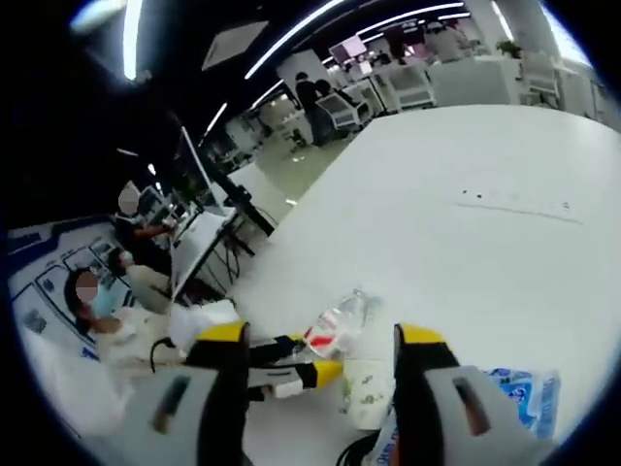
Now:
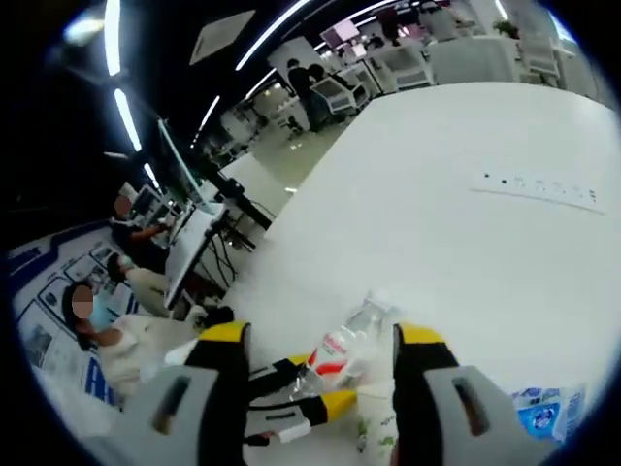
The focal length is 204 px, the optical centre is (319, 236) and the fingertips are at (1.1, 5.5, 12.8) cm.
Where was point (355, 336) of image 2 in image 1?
[344, 315]
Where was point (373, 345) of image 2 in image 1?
[358, 321]
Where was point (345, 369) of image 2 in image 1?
[334, 342]
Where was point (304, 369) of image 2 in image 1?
[300, 344]
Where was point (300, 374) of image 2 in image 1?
[296, 349]
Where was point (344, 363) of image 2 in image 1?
[334, 336]
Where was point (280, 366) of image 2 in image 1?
[280, 340]
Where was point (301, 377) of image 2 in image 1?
[297, 351]
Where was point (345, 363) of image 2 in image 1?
[335, 336]
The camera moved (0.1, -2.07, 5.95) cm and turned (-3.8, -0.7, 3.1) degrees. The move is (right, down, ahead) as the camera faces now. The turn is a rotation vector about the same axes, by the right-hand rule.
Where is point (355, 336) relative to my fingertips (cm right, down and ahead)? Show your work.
Match in image 1: (344, 315)
Lens distortion: too large to triangulate
Depth ≈ 18.4 cm
Right of the camera ≈ 3.6 cm
Down from the camera ≈ 10.0 cm
From the fingertips = (right, down, depth) − fingertips = (3.6, 10.0, 18.4) − (1.1, 5.5, 12.8) = (2.5, 4.5, 5.6) cm
Between the fingers? no
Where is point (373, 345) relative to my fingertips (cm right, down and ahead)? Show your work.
Match in image 1: (358, 321)
Lens distortion: too large to triangulate
Depth ≈ 18.1 cm
Right of the camera ≈ 5.5 cm
Down from the camera ≈ 11.1 cm
From the fingertips = (right, down, depth) − fingertips = (5.5, 11.1, 18.1) − (1.1, 5.5, 12.8) = (4.4, 5.6, 5.3) cm
Between the fingers? no
